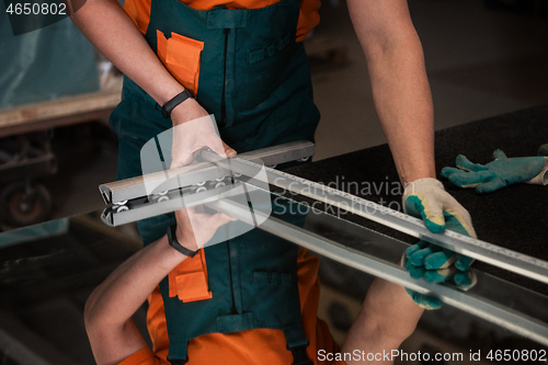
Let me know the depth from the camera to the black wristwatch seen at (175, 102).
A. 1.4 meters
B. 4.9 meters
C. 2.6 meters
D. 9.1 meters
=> A. 1.4 meters
